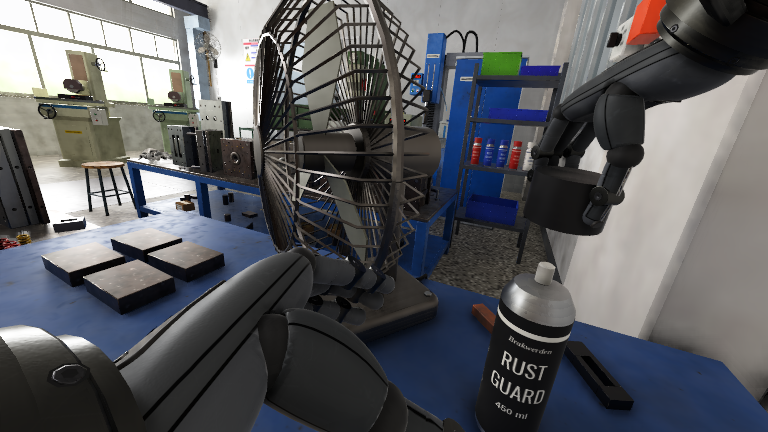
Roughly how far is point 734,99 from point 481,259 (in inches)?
82.44

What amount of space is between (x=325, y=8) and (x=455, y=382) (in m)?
0.495

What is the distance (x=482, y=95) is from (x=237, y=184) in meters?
2.361

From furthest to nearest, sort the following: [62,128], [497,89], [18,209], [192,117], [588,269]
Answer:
[192,117] > [62,128] > [497,89] > [18,209] > [588,269]

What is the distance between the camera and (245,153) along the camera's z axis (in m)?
2.087

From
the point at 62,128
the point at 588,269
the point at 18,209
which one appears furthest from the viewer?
the point at 62,128

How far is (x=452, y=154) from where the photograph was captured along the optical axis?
10.077 feet

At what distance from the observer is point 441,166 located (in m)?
3.436

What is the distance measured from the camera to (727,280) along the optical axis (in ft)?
1.454

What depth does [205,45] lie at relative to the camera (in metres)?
6.662

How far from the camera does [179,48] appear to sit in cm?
707.3

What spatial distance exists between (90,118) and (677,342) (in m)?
6.627

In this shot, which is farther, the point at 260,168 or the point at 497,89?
the point at 497,89

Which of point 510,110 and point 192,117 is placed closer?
point 510,110

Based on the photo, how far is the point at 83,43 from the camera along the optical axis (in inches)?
219.80

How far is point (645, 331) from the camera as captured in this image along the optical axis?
1.676 ft

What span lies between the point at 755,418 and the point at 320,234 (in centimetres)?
221.3

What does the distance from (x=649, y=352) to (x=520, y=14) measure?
5.497 m

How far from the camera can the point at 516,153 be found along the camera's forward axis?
2.228 m

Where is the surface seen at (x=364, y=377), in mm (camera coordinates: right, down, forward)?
(-5, 43, 77)

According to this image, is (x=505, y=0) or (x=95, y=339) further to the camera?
(x=505, y=0)

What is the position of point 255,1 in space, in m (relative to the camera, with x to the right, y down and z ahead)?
(-2.836, -4.734, 6.308)

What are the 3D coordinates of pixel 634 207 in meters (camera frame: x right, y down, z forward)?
(0.562, -0.019, 0.641)
